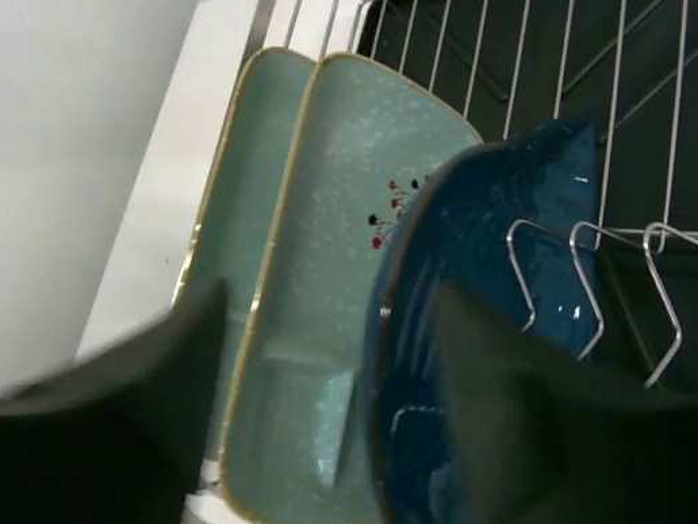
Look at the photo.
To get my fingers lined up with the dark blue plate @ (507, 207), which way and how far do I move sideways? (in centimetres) 7.6 centimetres to the right
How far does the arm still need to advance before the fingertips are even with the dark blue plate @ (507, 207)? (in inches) 2.8 inches
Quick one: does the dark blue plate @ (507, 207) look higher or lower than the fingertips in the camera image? higher
